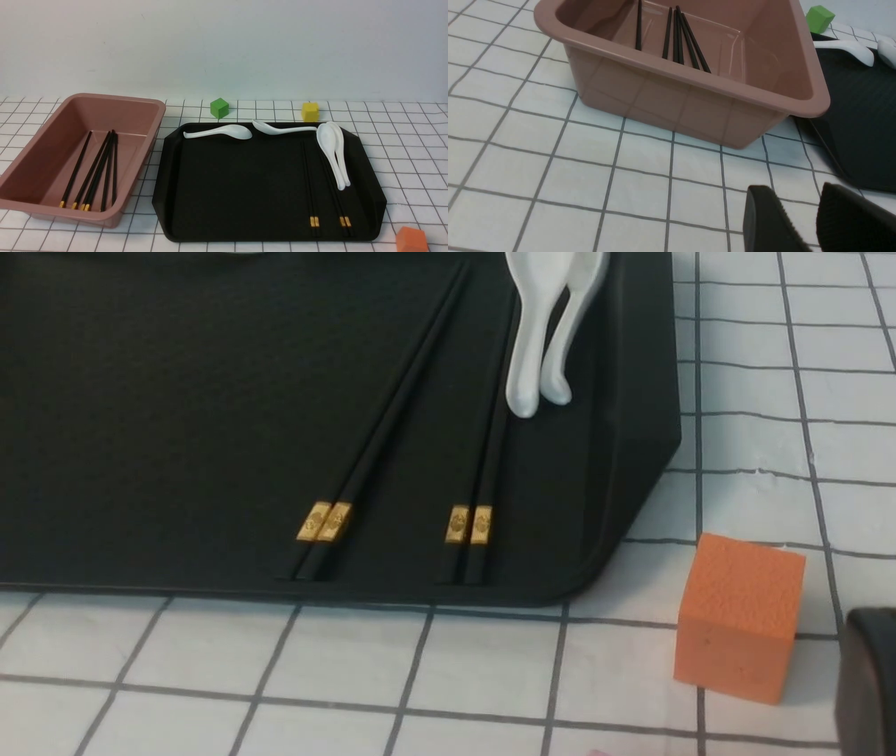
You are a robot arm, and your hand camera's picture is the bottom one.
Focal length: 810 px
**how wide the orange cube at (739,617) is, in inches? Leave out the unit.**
1.3

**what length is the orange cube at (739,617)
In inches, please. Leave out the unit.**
1.8

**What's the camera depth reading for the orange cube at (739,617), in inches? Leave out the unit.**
9.1

